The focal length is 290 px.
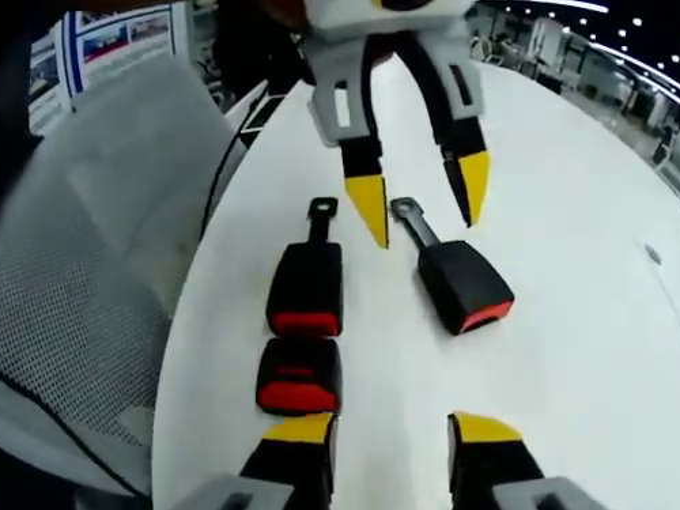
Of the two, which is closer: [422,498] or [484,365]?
[422,498]

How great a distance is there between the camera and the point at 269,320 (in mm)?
171

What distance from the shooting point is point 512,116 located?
0.55m

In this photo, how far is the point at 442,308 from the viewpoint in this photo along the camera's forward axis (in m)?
0.19

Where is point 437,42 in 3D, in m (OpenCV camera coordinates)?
(0.049, -0.125, 0.126)

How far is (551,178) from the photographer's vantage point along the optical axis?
13.85 inches

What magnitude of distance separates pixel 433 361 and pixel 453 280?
0.06 meters

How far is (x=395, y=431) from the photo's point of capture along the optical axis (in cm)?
14.8

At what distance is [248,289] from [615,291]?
37.6cm

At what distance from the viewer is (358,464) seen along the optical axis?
0.14m

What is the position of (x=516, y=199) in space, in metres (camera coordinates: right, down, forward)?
(0.214, -0.075, 0.305)

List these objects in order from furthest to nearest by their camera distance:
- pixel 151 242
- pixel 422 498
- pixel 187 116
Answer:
pixel 187 116, pixel 151 242, pixel 422 498

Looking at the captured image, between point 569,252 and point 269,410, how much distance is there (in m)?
0.33

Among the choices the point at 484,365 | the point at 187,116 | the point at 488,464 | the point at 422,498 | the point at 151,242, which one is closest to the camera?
the point at 488,464

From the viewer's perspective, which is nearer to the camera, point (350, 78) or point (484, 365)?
point (350, 78)

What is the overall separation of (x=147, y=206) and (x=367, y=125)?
0.744 feet

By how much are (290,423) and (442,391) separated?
11.6 cm

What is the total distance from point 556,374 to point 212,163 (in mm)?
426

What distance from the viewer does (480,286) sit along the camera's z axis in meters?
0.18

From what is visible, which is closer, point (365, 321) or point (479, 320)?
point (479, 320)

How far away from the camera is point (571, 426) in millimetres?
130

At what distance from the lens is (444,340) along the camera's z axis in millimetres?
187

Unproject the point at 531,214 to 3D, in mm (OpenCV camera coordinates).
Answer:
(224, -55, 286)
